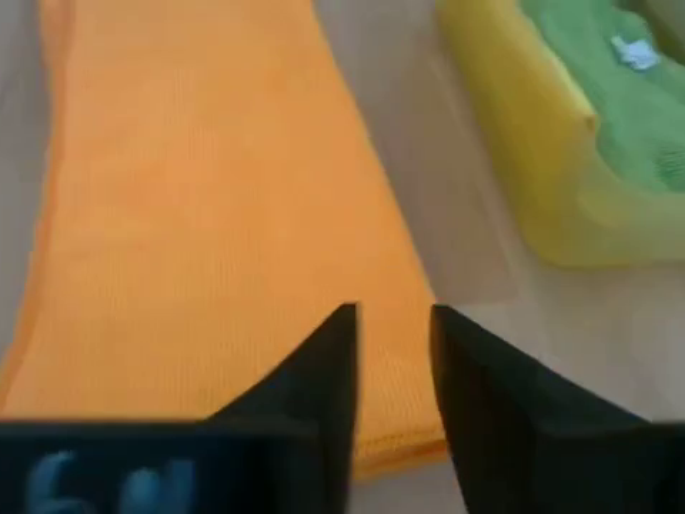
Prompt: is pixel (504, 126) nearer to camera compared to pixel (622, 202)
Response: No

Prompt: how far away is pixel (652, 247) from the camera in this shot
Measure in m. Round it.
Response: About 0.21 m

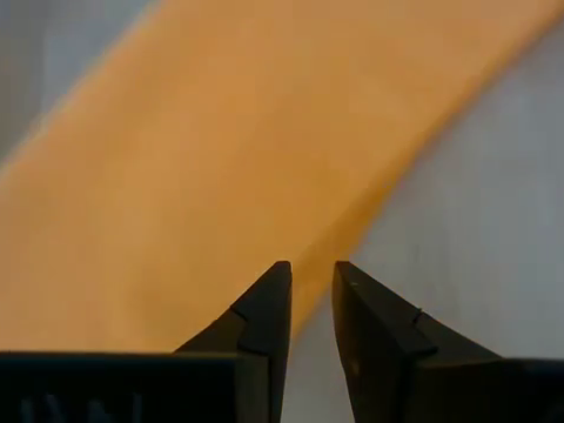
Prompt: how far away is pixel (222, 56) from the camera in this shot
Measure in m. Round it.
Response: About 0.18 m

